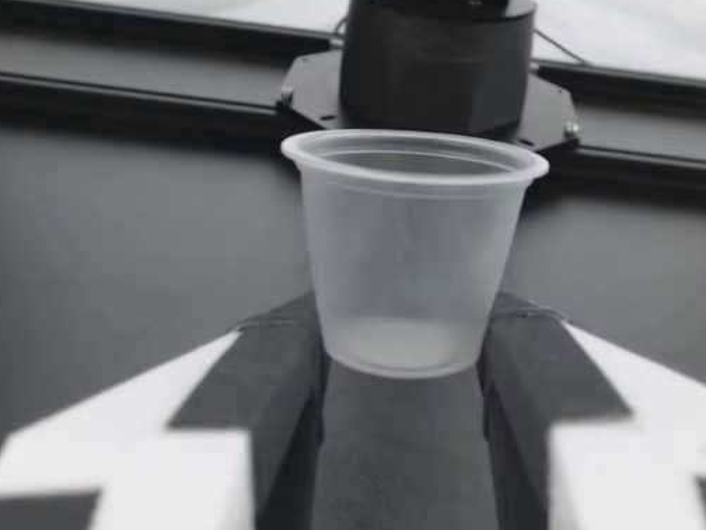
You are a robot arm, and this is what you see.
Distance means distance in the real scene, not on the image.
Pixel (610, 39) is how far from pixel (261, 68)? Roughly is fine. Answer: 34 centimeters
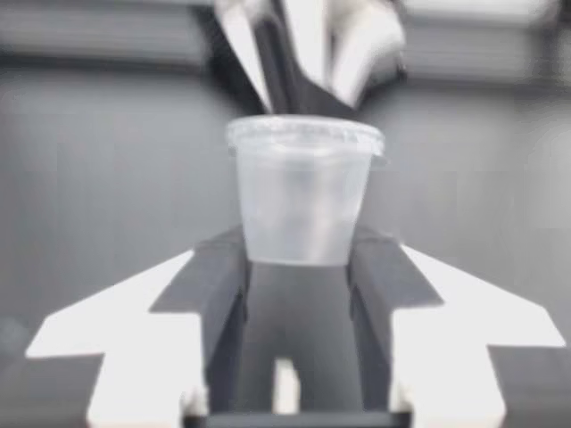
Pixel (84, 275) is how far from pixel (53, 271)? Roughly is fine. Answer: 2 centimeters
